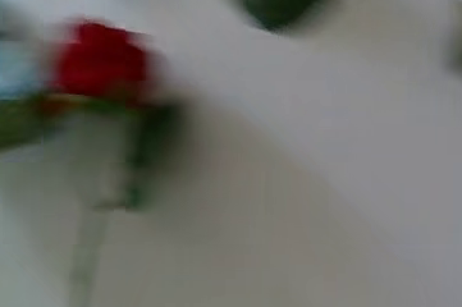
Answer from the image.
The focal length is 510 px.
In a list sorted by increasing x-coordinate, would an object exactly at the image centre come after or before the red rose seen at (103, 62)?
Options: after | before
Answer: after
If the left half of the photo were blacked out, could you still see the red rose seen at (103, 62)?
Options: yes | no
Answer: no
